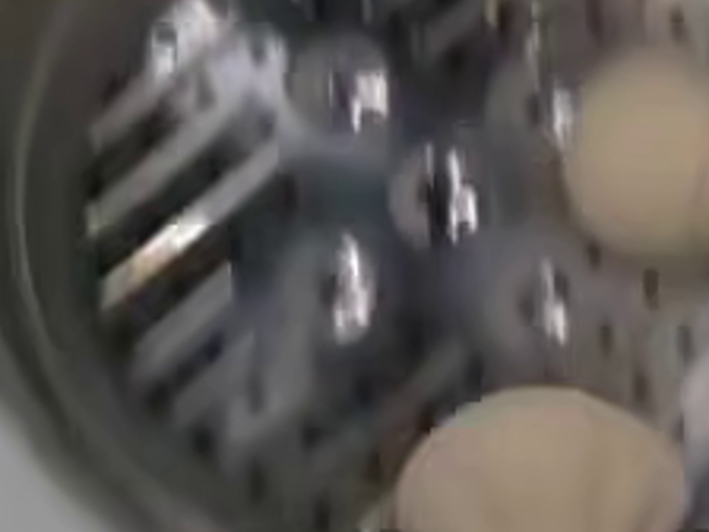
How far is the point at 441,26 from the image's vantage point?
0.390m

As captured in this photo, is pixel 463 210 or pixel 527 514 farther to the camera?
pixel 463 210

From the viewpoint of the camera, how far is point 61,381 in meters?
0.361

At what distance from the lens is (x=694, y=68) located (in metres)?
0.365

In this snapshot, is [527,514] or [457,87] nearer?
[527,514]

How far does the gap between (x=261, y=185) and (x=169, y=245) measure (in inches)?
1.51

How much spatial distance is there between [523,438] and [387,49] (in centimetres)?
20.0

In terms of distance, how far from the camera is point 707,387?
37.4 centimetres

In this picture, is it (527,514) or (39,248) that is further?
(39,248)

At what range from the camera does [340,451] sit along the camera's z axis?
371 millimetres

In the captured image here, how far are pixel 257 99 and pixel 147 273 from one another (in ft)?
0.241

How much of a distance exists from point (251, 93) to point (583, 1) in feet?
0.421

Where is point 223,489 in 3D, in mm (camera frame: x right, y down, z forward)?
(-45, 78, 367)

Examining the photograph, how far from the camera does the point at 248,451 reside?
1.213 feet

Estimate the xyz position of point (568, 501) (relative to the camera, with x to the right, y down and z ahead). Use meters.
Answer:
(0.047, 0.051, 0.221)

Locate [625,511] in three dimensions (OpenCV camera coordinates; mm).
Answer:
(59, 54, 220)

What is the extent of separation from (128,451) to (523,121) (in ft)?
0.594

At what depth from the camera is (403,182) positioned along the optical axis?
14.99 inches

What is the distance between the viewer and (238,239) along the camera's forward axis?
14.91 inches

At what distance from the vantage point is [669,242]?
361 millimetres

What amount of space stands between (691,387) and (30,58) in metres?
0.260
